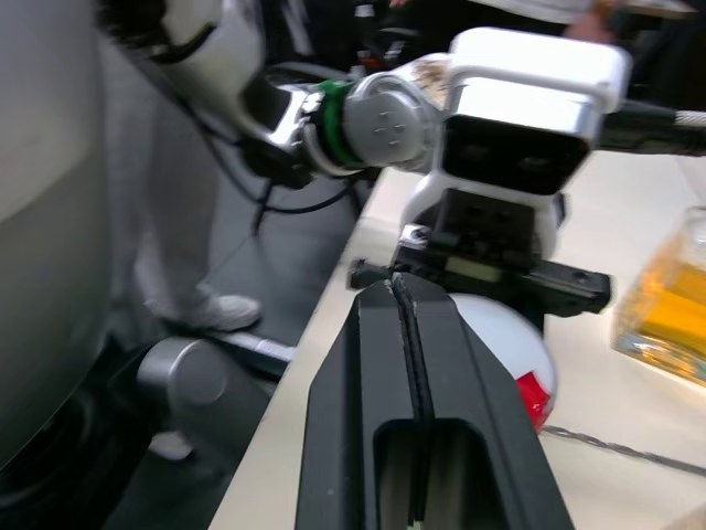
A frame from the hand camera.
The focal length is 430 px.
range delta the point at (644,283) minus the point at (20,54): 6.0 inches
the point at (567,65) range from camera: 4.7 inches
the point at (76,409) distance from lens: 14.3 inches
the point at (539,233) camera range: 6.8 inches
distant one of the point at (452,117), the point at (244,146): the point at (244,146)
